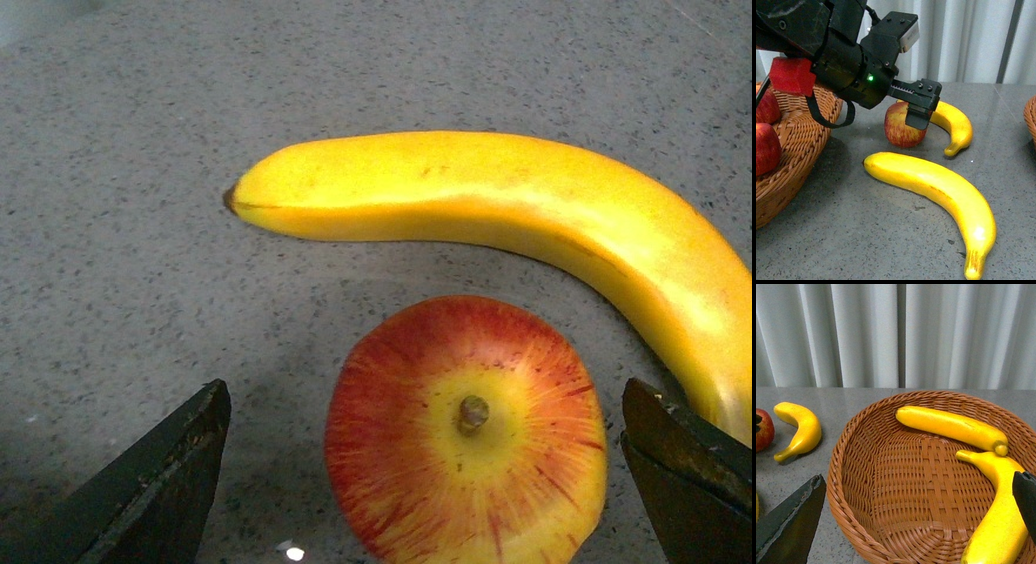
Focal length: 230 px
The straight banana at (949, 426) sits 370 millimeters from the camera.
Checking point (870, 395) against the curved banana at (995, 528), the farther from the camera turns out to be point (870, 395).
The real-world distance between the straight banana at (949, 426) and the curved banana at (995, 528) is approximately 186 millimeters.
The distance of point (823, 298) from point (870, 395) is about 269 millimeters.
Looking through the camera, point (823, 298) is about 580 millimeters away.
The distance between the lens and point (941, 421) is 375 millimeters.
